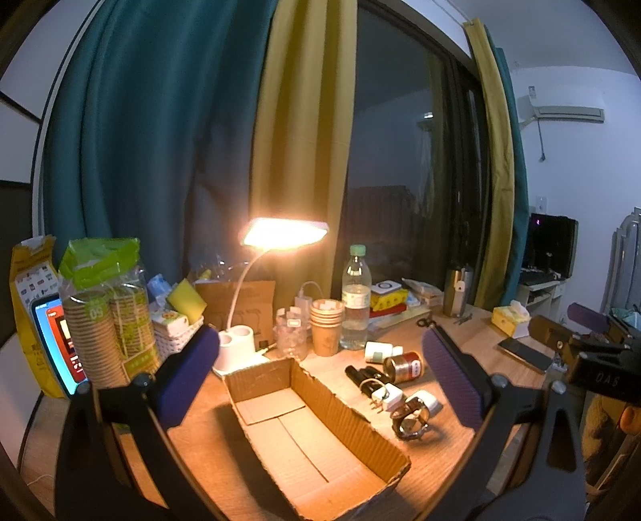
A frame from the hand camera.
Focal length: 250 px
> In this picture, how far from the camera is pixel (434, 205) (centimetres)? Round it.
approx. 127 centimeters
> Distance of pixel (434, 205) relative to pixel (479, 246) (centimetres)? Round it.
approx. 35 centimeters
> At what distance from the camera does pixel (487, 162) appear (centimetres)? Round it.
approx. 106 centimeters
> Say the depth of pixel (384, 272). (in centimetres) Round it.
approx. 100 centimeters
> Need depth of pixel (425, 121) from the camera. (in centimetres) Round it.
approx. 113 centimeters
> Estimate the camera's range to pixel (434, 83). (in centimetres) Round it.
approx. 111 centimeters
